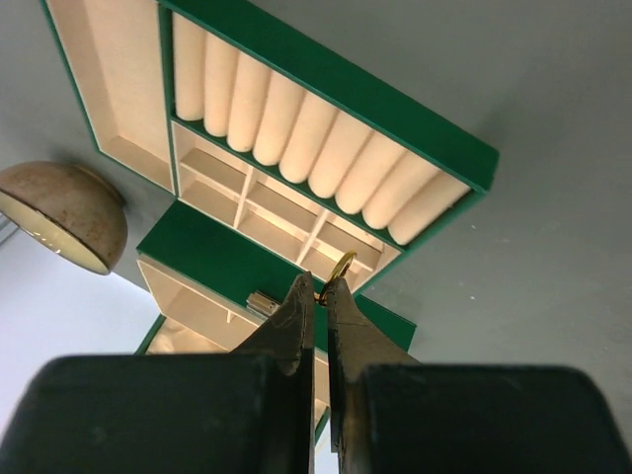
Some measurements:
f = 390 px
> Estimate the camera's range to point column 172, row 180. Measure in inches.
Point column 172, row 180 has a depth from the camera of 10.2 in.
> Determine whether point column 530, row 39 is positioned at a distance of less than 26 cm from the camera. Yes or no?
yes
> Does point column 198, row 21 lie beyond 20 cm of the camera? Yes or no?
no
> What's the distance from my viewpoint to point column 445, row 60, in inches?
From where the picture was taken, point column 445, row 60 is about 5.6 in away.
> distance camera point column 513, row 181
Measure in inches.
The distance from the camera to point column 513, row 181 is 6.7 in.
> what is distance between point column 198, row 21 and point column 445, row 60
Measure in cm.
The segment joining point column 198, row 21 and point column 445, row 60 has a length of 9.5 cm.
